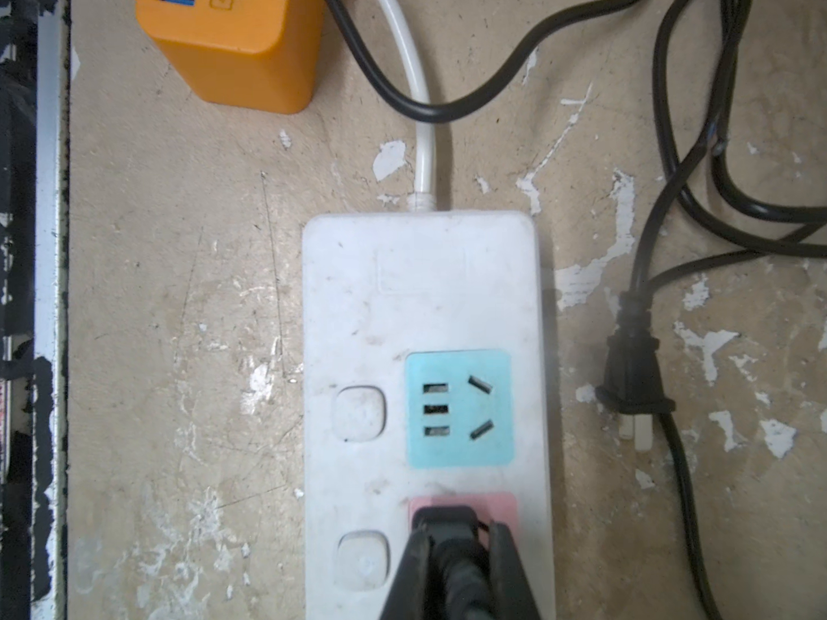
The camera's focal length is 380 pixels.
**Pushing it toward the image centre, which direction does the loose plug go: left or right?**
left

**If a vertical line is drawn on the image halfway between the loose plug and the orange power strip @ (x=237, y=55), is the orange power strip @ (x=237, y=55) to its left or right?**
left

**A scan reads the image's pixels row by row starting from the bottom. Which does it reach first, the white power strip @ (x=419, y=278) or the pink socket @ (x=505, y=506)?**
the pink socket

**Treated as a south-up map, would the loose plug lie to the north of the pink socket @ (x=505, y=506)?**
no

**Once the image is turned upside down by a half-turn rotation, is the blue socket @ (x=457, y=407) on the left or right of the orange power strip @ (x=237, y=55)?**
left

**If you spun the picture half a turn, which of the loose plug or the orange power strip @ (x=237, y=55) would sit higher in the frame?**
the loose plug

